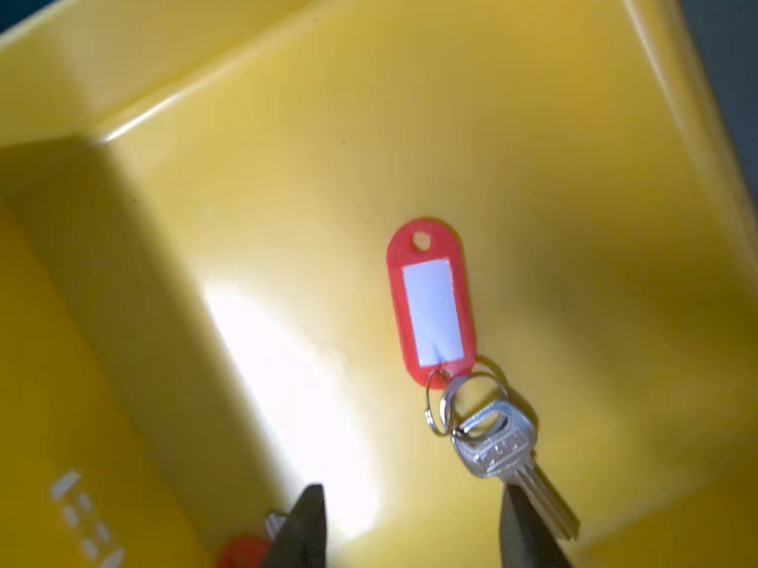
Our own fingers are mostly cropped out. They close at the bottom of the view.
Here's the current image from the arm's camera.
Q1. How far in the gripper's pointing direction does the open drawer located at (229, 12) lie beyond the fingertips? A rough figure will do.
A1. 0.07 meters.

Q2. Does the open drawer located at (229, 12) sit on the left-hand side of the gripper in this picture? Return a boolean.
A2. True

